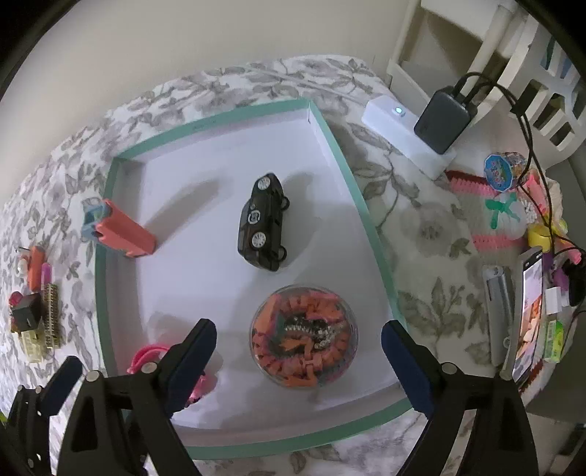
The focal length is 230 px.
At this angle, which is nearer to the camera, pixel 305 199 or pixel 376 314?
pixel 376 314

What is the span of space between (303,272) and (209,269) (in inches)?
2.97

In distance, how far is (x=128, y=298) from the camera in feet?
0.529

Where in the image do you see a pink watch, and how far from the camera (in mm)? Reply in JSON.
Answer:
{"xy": [146, 355], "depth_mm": 137}

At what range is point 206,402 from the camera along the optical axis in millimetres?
142

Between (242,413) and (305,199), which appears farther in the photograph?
(305,199)

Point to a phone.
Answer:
(527, 314)

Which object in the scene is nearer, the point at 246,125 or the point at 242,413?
the point at 242,413

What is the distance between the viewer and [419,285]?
17.6 cm

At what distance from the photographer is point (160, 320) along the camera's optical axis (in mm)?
158

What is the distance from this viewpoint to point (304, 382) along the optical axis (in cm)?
12.4

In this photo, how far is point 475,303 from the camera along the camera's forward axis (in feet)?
0.565

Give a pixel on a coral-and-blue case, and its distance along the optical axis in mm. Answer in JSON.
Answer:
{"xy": [121, 230], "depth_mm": 127}

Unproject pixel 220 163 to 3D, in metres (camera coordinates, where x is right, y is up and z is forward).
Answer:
(-0.076, 0.094, 0.201)

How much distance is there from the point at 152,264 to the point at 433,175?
30.0 centimetres

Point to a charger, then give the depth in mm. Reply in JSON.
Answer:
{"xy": [445, 120], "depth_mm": 149}

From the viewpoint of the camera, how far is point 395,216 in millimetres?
194

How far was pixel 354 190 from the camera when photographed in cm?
16.9

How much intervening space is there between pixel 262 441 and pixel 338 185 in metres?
0.224

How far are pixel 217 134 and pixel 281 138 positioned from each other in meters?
0.072

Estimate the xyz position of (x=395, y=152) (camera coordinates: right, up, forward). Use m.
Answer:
(0.112, 0.120, 0.218)

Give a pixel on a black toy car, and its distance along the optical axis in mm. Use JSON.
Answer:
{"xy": [262, 232], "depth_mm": 145}
